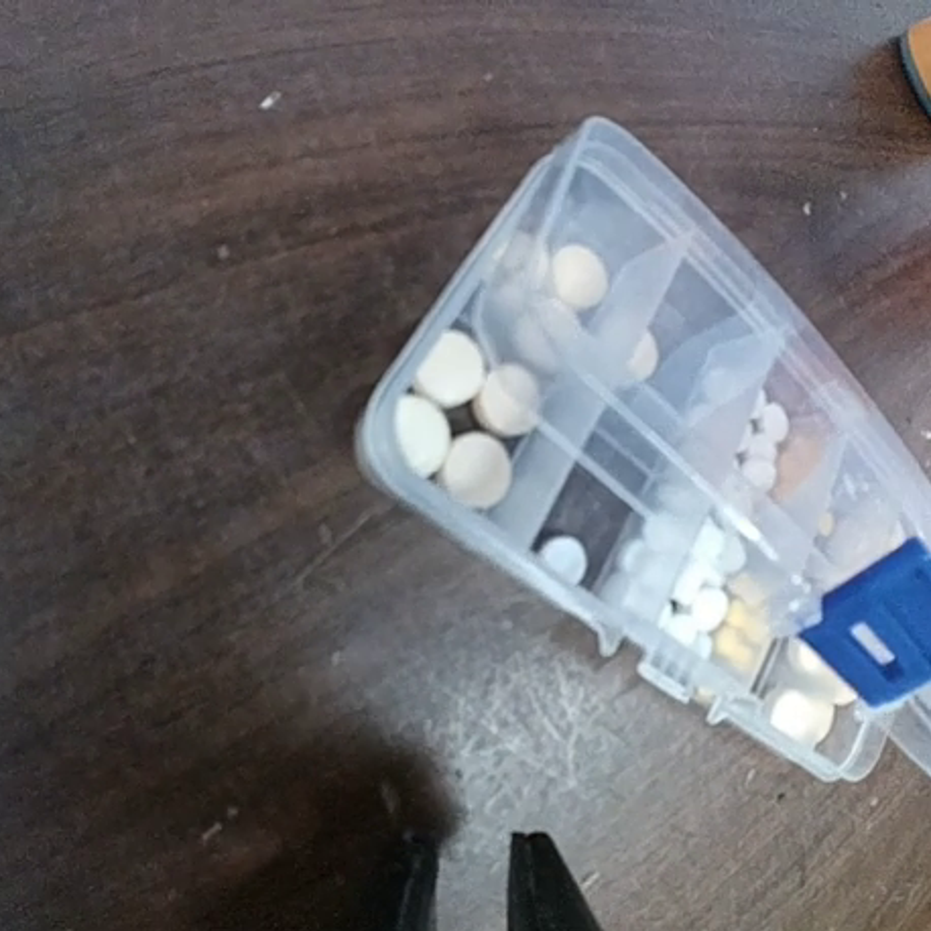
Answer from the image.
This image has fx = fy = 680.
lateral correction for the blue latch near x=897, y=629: Right.
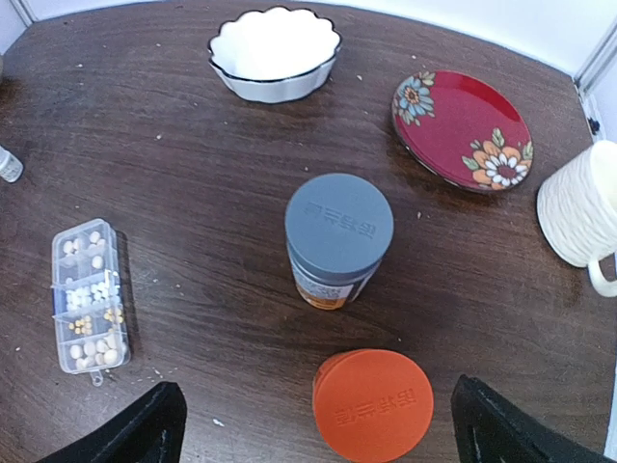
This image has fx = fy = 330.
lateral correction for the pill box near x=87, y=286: Left.
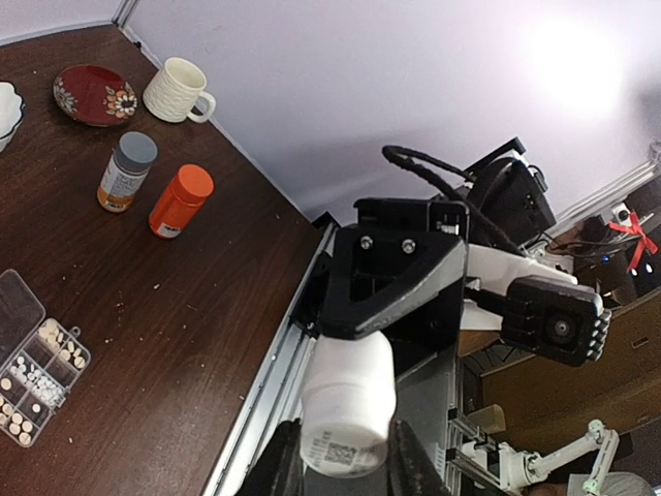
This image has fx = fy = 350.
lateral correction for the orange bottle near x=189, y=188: Left.
